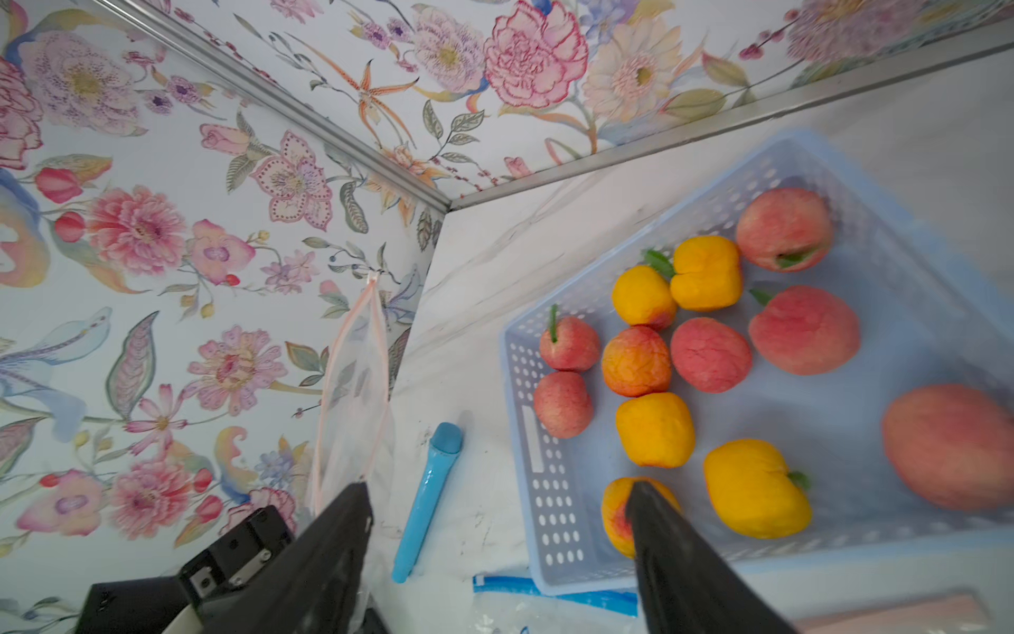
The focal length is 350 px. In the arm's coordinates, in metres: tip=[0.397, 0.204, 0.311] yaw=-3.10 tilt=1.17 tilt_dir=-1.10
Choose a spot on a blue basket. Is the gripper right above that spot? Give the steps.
Blue basket: at (864, 509)
Spot straight below the gripper: (743, 519)
Error right in the image ≈ 0.061 m
Error up in the image ≈ 0.005 m
Image right, in the arm's axes = (cos(yaw), sin(yaw)) = (cos(-3.10), sin(-3.10)) = (-0.999, -0.042)
Image up, in the arm's axes = (-sin(yaw), cos(yaw)) = (0.042, -0.999)
Move = error right * image right + error up * image up = 0.061 * (-0.999, -0.042) + 0.005 * (0.042, -0.999) = (-0.061, -0.008) m
New position = tip + move = (0.397, 0.204) + (-0.061, -0.008) = (0.336, 0.196) m
Length of the move = sqrt((-0.061)^2 + (-0.008)^2) = 0.062 m
Lined up (within 0.02 m)? 0.062 >= 0.02, so no
